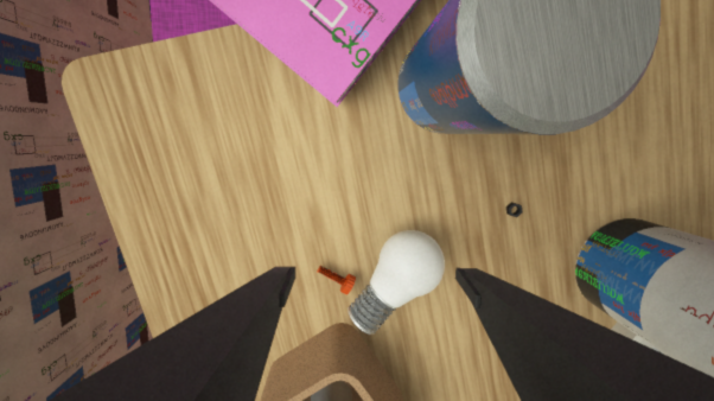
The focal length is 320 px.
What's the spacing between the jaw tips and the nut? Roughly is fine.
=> 15 cm
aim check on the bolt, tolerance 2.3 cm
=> no
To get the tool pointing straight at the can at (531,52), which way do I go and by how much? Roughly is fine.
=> right: 5 cm, up: 8 cm
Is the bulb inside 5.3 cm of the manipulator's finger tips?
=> no
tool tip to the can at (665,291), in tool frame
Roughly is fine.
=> right: 16 cm, down: 3 cm, forward: 4 cm
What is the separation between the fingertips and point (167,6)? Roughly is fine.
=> 21 cm
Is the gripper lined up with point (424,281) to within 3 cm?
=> no
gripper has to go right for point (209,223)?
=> no
